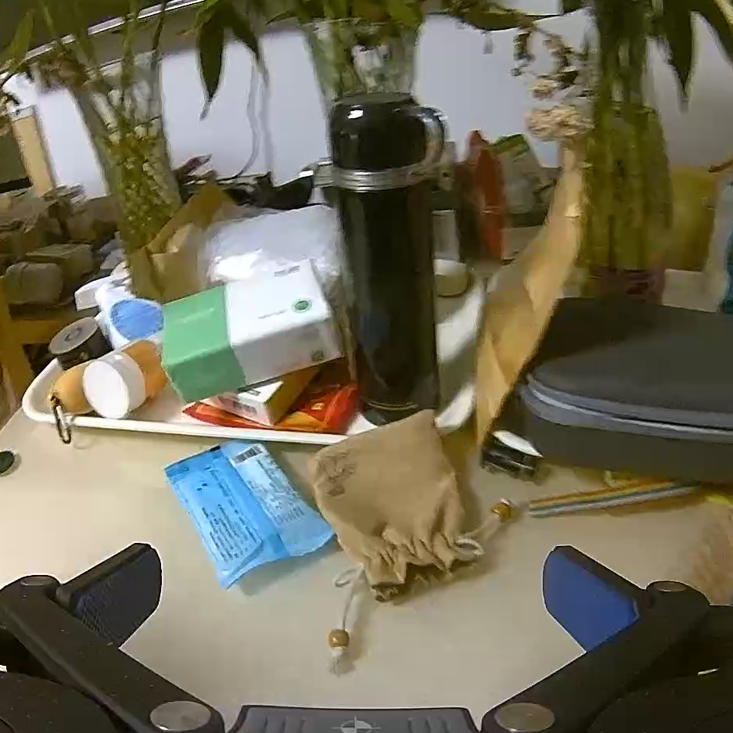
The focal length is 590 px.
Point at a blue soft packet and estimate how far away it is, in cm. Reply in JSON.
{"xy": [246, 504], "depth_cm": 39.4}
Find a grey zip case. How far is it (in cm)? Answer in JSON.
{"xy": [669, 390], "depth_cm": 33.2}
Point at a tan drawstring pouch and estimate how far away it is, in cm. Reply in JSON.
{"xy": [391, 500], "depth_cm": 39.1}
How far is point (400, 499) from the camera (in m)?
0.390
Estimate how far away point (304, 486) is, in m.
0.417
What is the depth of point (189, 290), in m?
0.554
